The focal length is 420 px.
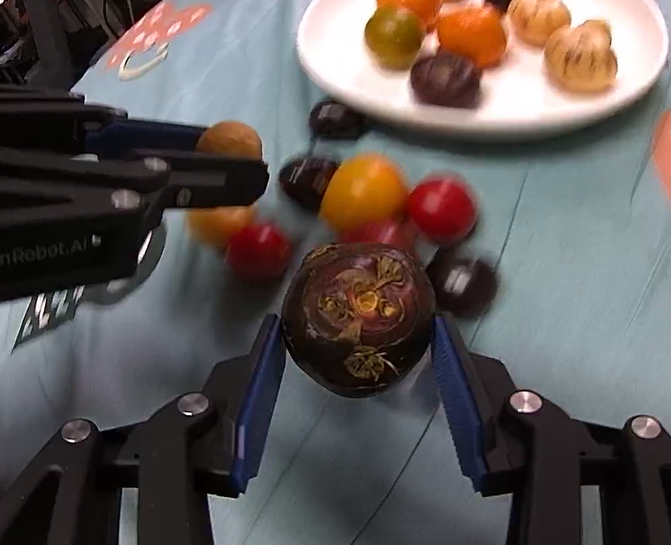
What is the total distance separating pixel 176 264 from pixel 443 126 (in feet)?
0.544

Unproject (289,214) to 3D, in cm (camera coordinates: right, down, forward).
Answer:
(-2.5, -3.1, 22.3)

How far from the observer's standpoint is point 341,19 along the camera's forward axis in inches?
10.76

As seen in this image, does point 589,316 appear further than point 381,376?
Yes

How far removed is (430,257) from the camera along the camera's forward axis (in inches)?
7.43

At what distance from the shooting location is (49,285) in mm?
73

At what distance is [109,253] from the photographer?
0.262ft

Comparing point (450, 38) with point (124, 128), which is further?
point (450, 38)

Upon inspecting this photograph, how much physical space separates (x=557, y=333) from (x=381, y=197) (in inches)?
3.83

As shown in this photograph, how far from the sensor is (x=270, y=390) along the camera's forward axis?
0.324 ft

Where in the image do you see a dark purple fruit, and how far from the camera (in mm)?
(360, 318), 109 mm

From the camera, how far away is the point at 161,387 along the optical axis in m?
0.198

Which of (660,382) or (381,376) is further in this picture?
(660,382)

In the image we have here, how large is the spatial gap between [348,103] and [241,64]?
0.143 metres

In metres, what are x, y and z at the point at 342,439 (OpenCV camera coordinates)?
(0.002, 0.070, 0.165)

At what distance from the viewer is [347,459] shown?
0.526 feet

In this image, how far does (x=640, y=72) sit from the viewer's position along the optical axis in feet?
0.555

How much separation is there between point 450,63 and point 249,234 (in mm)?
141
